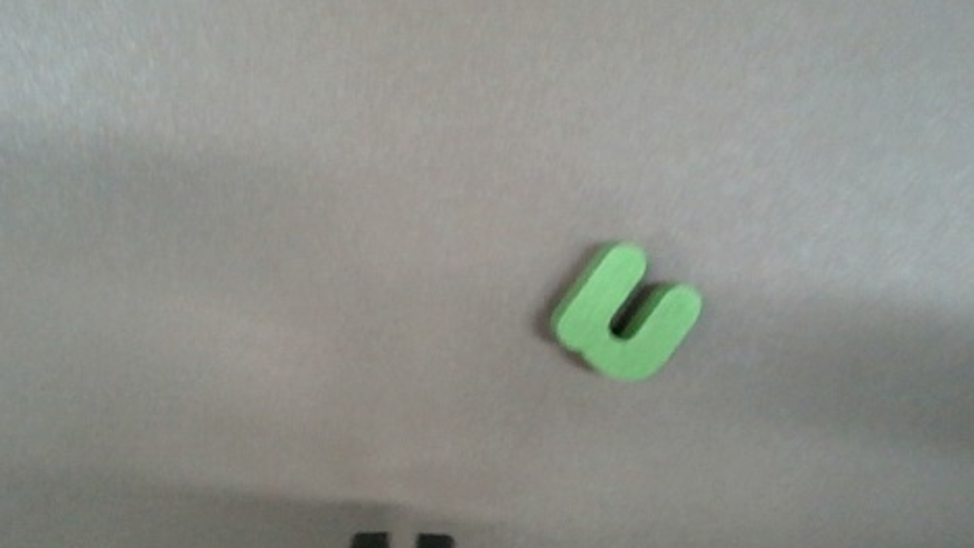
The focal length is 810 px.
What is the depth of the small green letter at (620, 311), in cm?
16.2
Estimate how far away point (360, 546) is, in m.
0.15
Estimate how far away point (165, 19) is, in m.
0.16
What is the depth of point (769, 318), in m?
0.17
